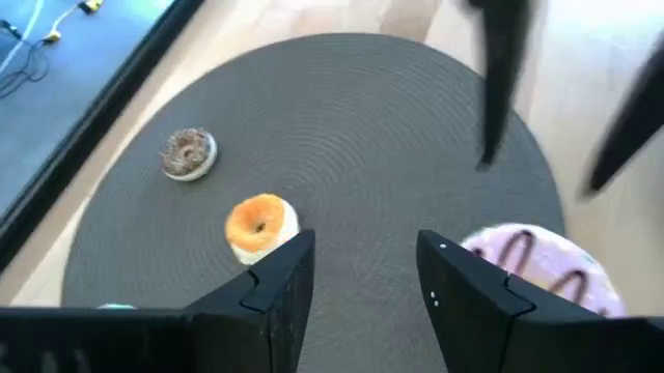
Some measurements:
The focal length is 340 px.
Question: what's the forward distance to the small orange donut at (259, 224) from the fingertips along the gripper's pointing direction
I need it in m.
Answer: Looking down the gripper's axis, the fingertips are behind the small orange donut at (259, 224) by 0.113 m.

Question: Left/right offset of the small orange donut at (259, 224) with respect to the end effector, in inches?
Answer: The lateral offset of the small orange donut at (259, 224) from the gripper fingertips is 2.4 in left.

